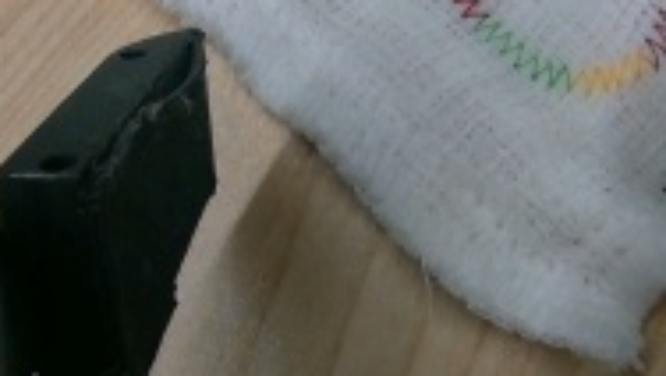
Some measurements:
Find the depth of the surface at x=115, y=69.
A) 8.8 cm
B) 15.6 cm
A) 8.8 cm

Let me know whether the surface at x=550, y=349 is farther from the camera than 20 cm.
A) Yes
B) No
B) No

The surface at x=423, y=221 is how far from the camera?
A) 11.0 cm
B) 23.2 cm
A) 11.0 cm

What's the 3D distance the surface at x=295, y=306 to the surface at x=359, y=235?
1.3 cm

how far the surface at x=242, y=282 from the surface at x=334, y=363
1.7 cm

